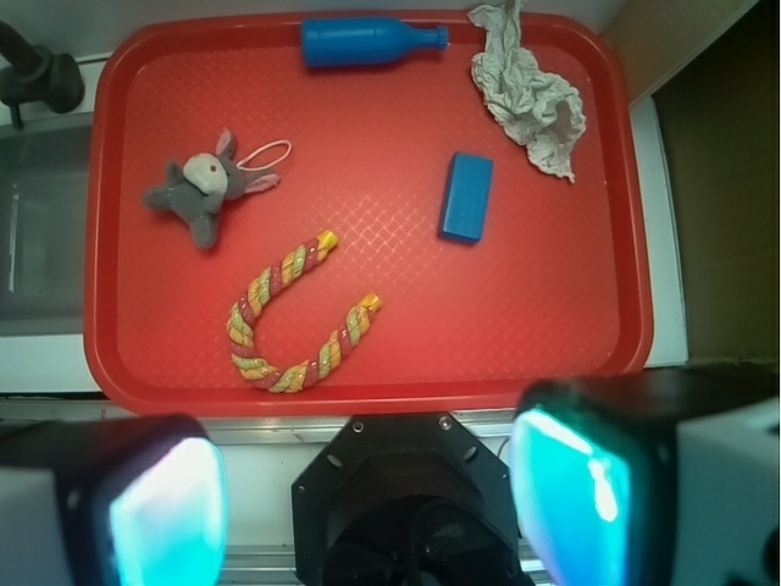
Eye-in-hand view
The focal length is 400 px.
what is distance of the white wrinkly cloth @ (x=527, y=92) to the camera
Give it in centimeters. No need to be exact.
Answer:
The depth is 29 centimeters.
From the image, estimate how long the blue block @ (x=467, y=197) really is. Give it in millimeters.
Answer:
About 61 millimeters, I think.
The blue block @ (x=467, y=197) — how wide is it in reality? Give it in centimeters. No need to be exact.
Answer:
Around 3 centimeters, I'd say.
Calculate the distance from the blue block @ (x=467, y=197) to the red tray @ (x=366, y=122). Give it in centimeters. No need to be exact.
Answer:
Approximately 9 centimeters.
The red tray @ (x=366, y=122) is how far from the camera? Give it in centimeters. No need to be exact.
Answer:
Roughly 30 centimeters from the viewpoint.
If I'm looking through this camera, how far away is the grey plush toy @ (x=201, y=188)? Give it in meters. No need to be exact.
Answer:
About 0.25 meters.
